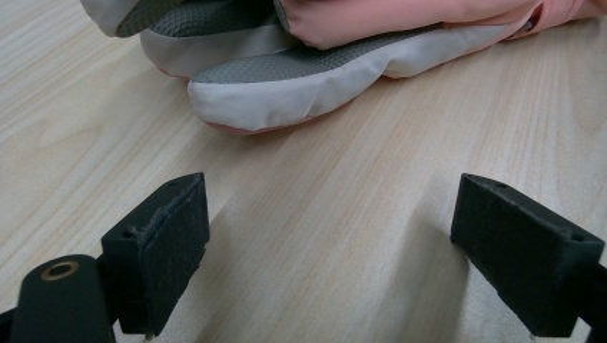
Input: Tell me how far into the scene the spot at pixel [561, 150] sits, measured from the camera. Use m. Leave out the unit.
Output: 0.120
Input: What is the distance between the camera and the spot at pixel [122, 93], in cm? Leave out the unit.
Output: 13.2
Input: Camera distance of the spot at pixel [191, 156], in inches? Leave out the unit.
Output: 4.6
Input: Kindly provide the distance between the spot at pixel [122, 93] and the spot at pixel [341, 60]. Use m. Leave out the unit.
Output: 0.094
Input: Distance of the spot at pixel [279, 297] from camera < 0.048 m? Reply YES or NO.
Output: NO
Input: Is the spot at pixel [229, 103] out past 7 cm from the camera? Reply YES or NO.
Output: YES
